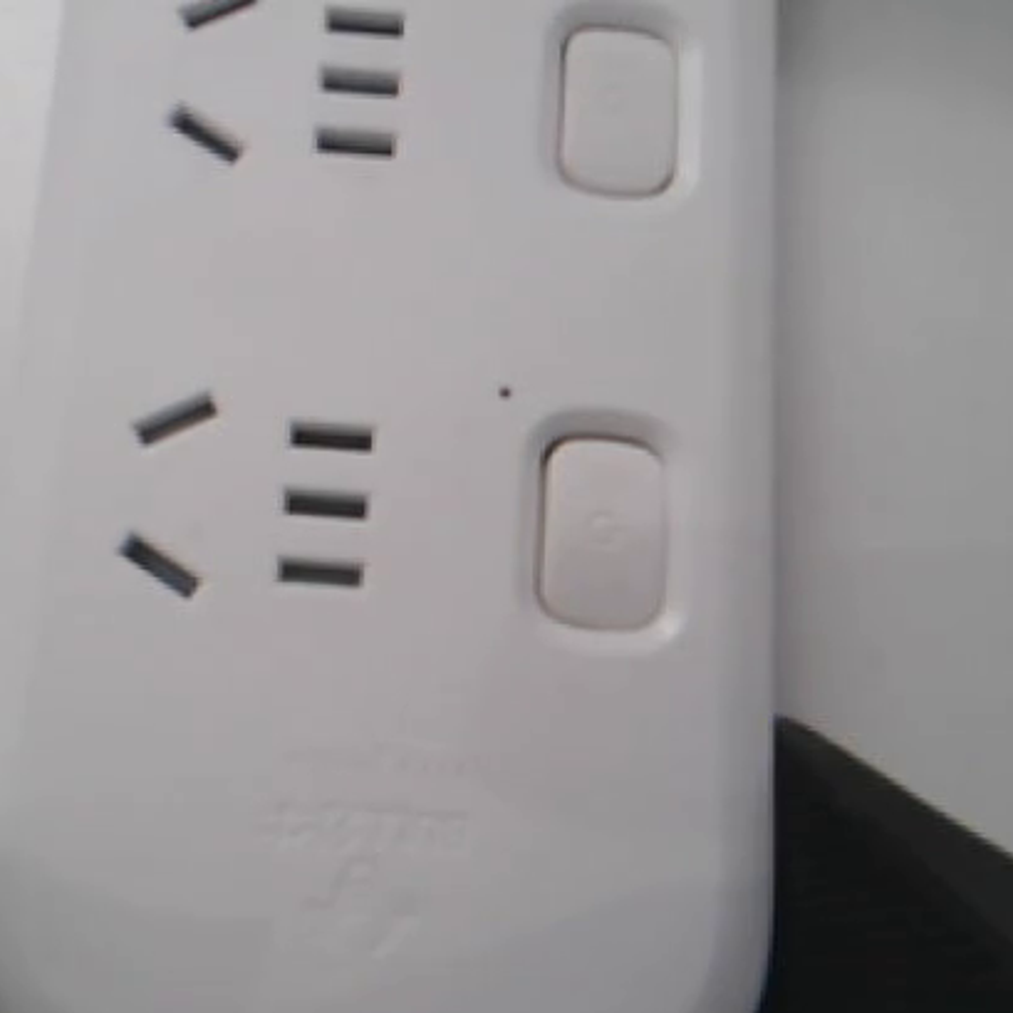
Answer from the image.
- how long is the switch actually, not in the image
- approximately 1.8cm
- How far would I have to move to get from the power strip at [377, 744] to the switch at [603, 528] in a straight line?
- approximately 2.8cm
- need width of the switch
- approximately 1.2cm
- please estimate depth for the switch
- approximately 10.9cm
